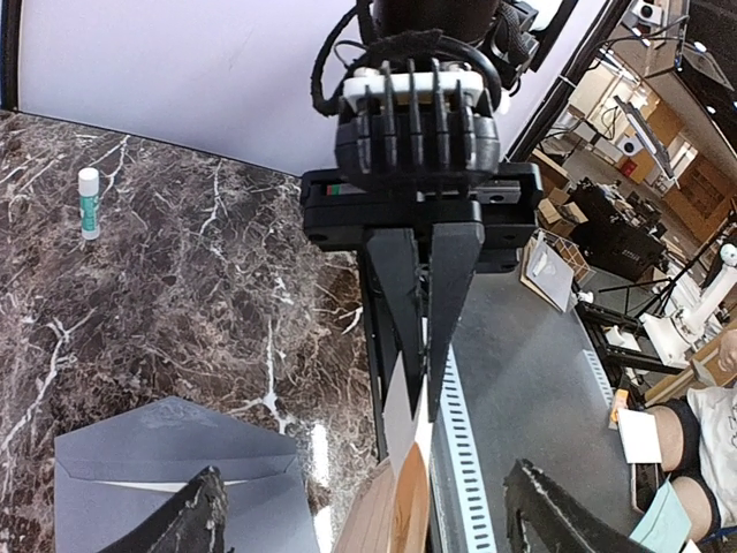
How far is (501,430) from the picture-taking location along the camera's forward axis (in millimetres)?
454

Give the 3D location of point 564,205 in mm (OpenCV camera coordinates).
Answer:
(1901, -671, 3277)

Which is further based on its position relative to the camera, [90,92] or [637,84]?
[637,84]

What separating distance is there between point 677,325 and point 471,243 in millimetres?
956

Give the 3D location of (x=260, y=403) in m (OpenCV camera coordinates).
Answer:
(-0.095, 0.121, 0.362)

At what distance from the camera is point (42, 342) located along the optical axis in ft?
0.96

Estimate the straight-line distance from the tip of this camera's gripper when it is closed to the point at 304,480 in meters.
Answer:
0.27

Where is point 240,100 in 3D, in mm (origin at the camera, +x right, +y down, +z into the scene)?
(-206, -307, 618)

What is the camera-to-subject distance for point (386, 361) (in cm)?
46.4

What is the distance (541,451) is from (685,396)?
69.7cm

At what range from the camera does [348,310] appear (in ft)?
1.62

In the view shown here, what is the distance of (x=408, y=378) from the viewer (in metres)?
0.15

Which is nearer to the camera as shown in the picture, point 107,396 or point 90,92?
point 107,396

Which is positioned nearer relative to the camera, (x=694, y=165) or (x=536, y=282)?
(x=536, y=282)

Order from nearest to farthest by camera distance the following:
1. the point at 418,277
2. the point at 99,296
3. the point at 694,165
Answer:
the point at 418,277 → the point at 99,296 → the point at 694,165

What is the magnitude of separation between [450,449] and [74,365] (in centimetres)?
40.0

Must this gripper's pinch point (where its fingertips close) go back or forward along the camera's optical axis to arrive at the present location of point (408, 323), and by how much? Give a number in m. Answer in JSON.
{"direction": "forward", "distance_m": 0.058}

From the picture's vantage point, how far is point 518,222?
178mm

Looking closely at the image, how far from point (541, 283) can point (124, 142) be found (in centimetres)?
81.1

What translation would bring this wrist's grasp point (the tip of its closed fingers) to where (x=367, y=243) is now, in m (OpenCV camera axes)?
(0.001, -0.068, 0.062)

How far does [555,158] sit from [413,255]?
13.436 feet

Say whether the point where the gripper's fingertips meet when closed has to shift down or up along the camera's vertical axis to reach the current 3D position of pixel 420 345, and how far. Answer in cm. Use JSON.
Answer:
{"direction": "up", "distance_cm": 2.8}

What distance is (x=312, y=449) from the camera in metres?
0.35

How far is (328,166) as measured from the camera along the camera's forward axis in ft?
2.33

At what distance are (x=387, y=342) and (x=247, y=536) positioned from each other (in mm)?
284

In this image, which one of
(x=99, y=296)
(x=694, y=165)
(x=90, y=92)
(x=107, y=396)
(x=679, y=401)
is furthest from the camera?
(x=694, y=165)

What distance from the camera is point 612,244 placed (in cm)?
300.2
